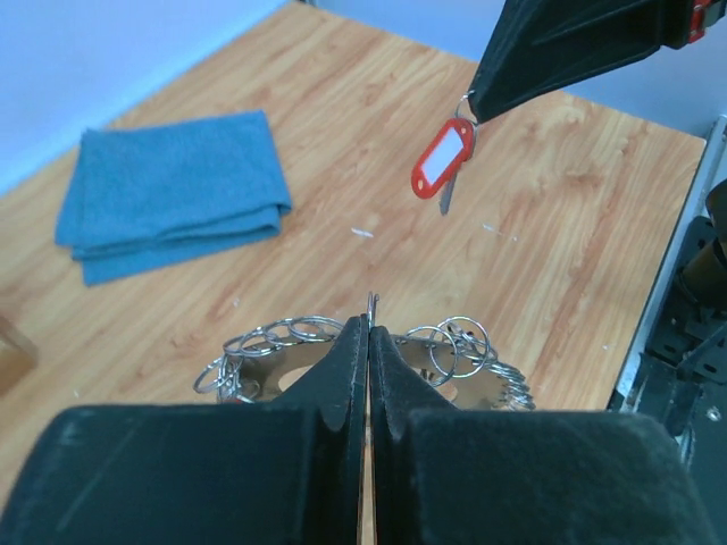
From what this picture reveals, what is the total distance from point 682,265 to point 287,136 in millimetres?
491

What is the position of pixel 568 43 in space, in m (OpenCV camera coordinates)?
(0.084, -0.099, 0.186)

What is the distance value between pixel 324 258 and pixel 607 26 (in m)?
0.347

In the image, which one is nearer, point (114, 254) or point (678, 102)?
point (114, 254)

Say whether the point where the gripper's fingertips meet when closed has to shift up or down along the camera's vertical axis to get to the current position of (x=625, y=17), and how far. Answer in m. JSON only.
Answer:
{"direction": "up", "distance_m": 0.127}

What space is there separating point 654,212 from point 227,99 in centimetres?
58.6

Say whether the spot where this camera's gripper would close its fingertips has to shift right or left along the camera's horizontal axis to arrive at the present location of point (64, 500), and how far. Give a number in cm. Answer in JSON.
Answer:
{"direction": "left", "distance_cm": 2.0}

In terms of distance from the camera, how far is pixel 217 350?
1.402 ft

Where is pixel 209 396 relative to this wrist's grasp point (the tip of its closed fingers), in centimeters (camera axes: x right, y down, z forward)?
(-14.6, 9.1, 25.4)

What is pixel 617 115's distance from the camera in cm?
61.1

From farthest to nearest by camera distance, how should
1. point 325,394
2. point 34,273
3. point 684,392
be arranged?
point 34,273
point 684,392
point 325,394

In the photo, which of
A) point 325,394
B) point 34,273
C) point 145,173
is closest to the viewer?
point 325,394

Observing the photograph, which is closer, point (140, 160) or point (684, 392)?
point (684, 392)

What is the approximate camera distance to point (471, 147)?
0.211 m

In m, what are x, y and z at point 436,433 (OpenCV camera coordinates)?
(0.005, 0.012, 0.033)

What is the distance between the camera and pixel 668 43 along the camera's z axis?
18.4cm

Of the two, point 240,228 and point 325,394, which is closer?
point 325,394

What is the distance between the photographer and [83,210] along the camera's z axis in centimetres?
49.3

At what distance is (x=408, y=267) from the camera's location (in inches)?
18.75

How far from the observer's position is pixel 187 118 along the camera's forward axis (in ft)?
2.032

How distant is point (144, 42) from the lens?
24.92 inches

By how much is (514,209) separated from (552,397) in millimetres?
224

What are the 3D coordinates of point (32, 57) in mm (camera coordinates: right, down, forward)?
(-408, -265, 529)

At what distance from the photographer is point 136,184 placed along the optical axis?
1.724ft

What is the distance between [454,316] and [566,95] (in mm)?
408

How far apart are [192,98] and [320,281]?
38.2 cm

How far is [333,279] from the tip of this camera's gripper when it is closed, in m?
0.323
